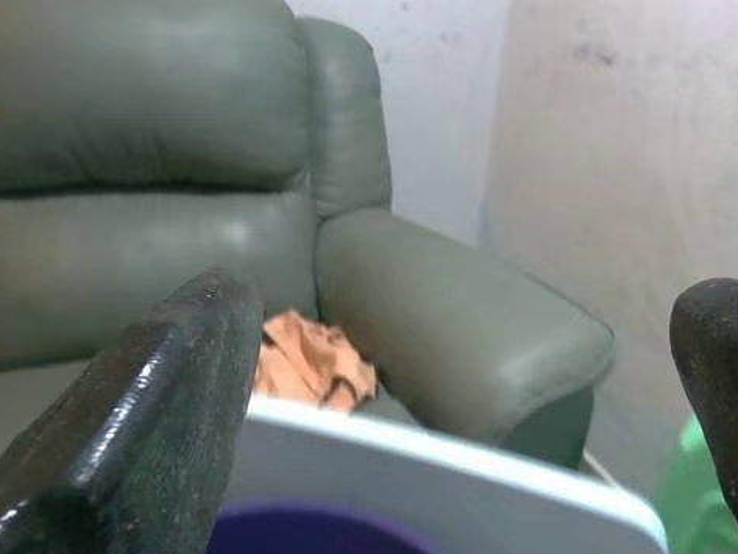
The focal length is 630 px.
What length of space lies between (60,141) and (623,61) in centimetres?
90.8

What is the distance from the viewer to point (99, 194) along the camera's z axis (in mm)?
979

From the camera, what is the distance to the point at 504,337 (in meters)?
0.800

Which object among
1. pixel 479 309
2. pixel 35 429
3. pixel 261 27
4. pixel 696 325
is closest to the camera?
pixel 35 429

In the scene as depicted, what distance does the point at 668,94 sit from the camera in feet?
3.213

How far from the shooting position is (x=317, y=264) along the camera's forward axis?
1068 millimetres

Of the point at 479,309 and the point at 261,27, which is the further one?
the point at 261,27

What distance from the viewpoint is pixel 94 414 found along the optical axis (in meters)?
0.063

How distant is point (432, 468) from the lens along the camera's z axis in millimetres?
423

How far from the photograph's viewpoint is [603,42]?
3.643 feet

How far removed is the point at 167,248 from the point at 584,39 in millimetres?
832

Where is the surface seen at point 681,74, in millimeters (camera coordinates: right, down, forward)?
(490, -319, 954)

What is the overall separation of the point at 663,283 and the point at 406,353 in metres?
0.477

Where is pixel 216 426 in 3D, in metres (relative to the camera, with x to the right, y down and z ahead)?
(-0.019, 0.019, 0.083)

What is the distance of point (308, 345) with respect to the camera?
0.906m

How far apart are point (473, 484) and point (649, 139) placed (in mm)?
816

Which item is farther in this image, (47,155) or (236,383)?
(47,155)

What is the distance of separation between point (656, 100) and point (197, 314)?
3.574 ft

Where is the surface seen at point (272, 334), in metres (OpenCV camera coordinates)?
(-0.139, 0.083, 0.933)

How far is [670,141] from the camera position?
3.224 ft

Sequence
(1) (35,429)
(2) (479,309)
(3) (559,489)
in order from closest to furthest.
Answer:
(1) (35,429) → (3) (559,489) → (2) (479,309)

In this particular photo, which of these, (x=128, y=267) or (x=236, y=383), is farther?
(x=128, y=267)

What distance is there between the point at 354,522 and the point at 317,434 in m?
0.064
